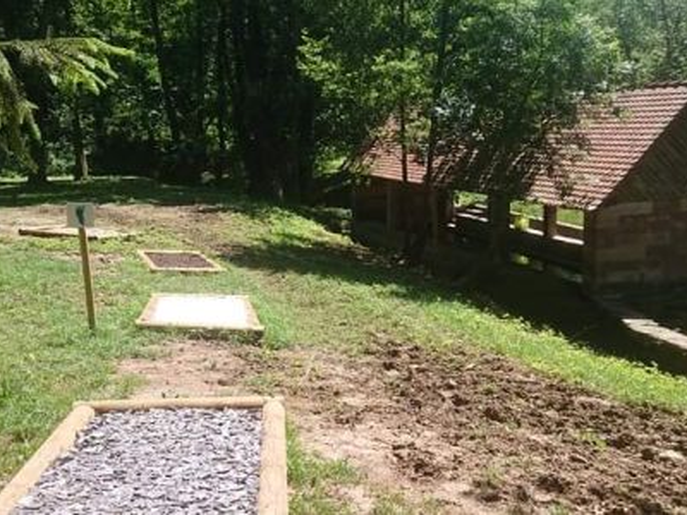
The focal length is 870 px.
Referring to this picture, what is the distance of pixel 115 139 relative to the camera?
4368 centimetres

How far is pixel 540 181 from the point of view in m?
18.3

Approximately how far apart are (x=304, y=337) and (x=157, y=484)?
5.04 metres

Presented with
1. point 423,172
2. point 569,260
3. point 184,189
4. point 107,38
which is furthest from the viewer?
point 107,38

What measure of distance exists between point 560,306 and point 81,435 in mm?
12854

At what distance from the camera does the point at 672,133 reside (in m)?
17.7

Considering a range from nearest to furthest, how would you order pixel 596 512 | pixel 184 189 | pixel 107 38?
pixel 596 512
pixel 184 189
pixel 107 38

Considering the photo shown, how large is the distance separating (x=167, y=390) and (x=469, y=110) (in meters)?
12.2

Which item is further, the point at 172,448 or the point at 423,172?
the point at 423,172

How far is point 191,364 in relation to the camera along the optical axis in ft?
27.8

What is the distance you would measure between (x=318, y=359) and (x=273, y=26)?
20.4 metres

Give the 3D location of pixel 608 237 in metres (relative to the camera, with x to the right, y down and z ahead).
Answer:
(5.32, -0.40, 17.42)

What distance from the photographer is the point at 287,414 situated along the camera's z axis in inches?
279

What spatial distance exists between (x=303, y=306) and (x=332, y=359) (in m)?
3.18

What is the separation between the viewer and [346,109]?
22.1 meters

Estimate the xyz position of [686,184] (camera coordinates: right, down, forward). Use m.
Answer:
(7.05, -1.50, 17.90)

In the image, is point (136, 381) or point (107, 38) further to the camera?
point (107, 38)

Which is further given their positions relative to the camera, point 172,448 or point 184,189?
point 184,189

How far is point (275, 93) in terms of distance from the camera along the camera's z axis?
27869mm

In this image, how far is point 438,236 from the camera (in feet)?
75.5

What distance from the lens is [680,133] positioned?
1780 centimetres

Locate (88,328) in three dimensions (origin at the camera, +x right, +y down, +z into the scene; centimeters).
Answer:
(-280, 78, 953)

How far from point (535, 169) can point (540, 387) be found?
33.5 ft
